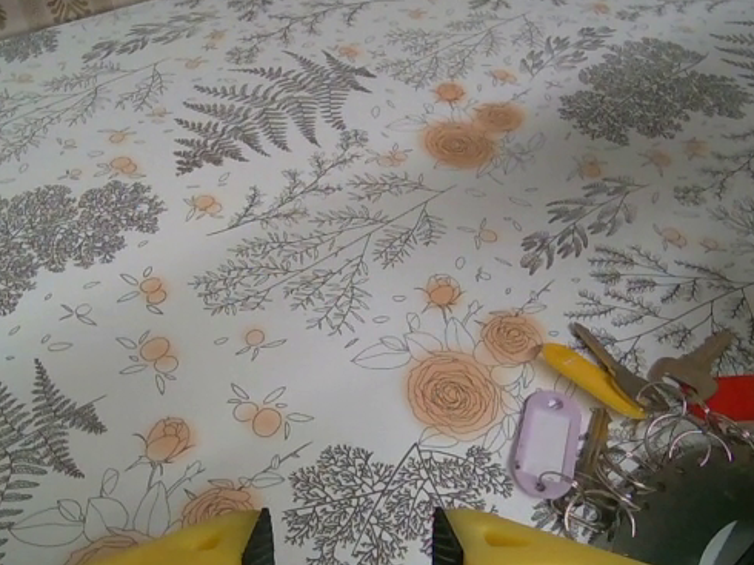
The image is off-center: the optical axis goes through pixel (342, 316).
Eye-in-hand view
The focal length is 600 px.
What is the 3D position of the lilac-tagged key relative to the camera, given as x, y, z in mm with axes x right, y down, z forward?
78, 56, 231
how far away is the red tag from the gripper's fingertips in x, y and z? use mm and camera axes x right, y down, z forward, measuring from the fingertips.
166, -1, 153
